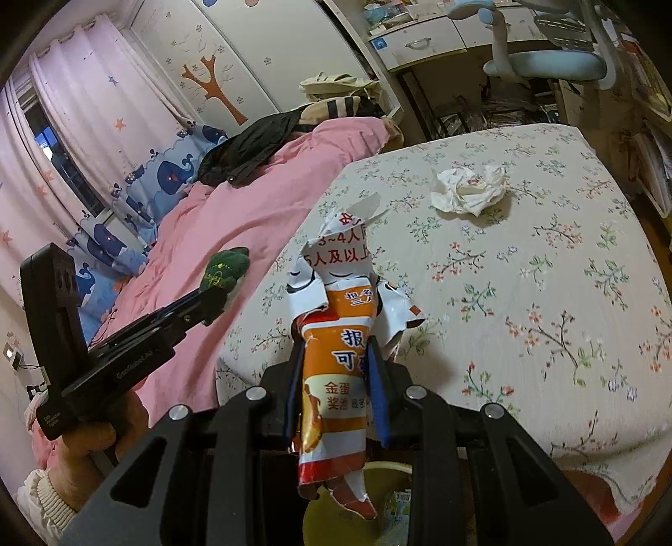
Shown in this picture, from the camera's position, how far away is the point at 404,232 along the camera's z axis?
0.988 ft

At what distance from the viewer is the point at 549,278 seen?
0.16m

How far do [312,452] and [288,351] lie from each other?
186 mm

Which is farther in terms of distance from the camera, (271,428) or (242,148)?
(242,148)

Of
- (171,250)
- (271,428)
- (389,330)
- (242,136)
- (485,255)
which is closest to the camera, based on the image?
(271,428)

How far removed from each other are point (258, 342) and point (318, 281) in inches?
7.80

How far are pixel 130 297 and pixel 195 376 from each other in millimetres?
845

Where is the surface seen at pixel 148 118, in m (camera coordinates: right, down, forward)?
(-1.165, -1.017, 1.038)

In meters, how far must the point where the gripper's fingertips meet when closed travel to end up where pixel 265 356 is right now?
0.17

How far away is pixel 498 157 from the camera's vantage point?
0.30m

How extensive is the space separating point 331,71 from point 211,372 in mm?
1356

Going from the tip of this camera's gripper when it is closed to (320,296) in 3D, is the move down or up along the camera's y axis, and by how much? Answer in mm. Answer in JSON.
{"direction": "up", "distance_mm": 30}

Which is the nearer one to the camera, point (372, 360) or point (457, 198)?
point (372, 360)

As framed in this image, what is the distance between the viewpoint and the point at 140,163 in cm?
108.5

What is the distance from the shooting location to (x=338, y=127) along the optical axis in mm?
703

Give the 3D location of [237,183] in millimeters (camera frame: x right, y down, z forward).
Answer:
(-311, -313, 734)

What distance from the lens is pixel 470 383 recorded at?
0.486 feet

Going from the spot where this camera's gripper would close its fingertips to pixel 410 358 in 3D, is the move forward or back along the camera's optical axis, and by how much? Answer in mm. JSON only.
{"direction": "forward", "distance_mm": 58}

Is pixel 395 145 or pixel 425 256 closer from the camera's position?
pixel 425 256

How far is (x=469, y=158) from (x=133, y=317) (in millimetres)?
999

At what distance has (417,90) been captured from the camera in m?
1.24

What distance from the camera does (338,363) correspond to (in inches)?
3.89

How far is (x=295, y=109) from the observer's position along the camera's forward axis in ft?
2.75

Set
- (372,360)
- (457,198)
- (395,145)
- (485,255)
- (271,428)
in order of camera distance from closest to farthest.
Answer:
(271,428), (372,360), (485,255), (457,198), (395,145)

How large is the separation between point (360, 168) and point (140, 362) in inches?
20.48

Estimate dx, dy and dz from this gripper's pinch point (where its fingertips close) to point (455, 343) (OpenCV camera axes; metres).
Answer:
(0.088, 0.009, 0.046)

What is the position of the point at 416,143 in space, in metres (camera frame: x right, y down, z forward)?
(0.422, -0.737, 1.179)
